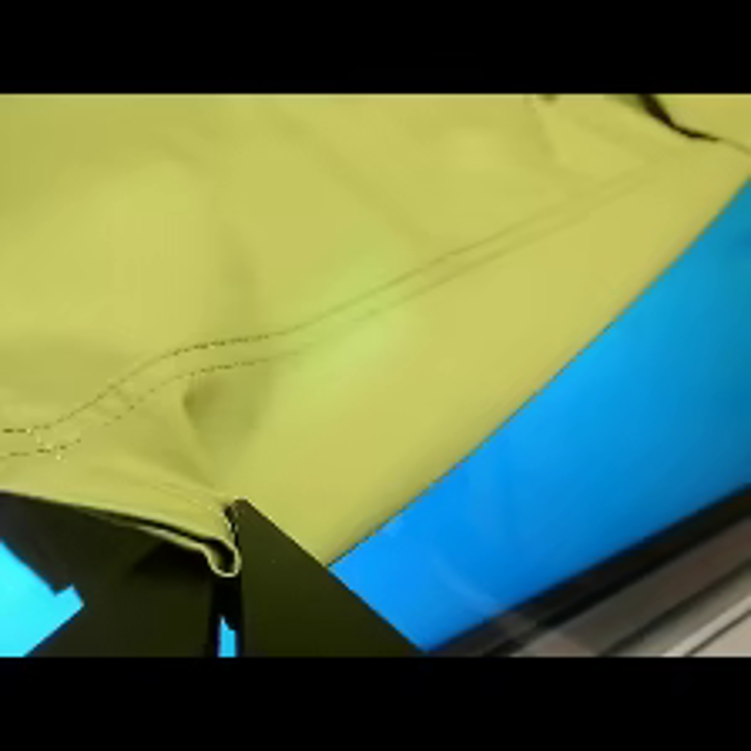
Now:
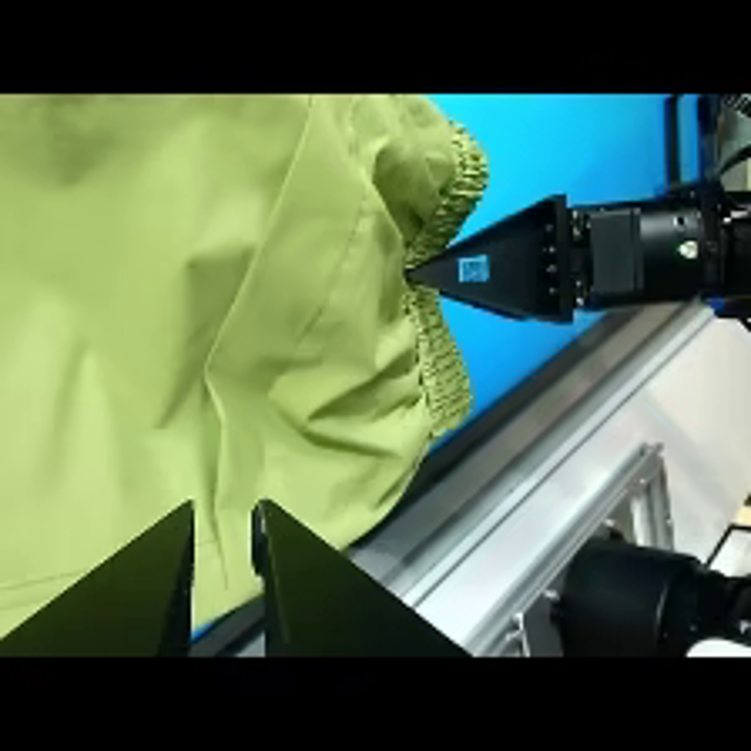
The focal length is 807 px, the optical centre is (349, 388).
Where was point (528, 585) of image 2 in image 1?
out of view
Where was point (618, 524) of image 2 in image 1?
out of view
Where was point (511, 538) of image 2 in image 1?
out of view
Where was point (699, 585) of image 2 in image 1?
out of view
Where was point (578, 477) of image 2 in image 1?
out of view
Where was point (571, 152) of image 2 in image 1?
out of view
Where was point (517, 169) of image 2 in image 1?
out of view
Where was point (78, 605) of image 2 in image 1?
on the gripper
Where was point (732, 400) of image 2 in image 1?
out of view
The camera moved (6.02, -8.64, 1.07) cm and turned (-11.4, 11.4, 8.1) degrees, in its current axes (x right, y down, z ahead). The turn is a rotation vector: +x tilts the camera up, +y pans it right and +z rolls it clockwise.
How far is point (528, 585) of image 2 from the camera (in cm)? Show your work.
Match in image 1: out of view, so can't triangulate
Depth by eye ≈ 46.5 cm
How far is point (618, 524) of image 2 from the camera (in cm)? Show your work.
Match in image 1: out of view, so can't triangulate
Depth by eye ≈ 53.7 cm
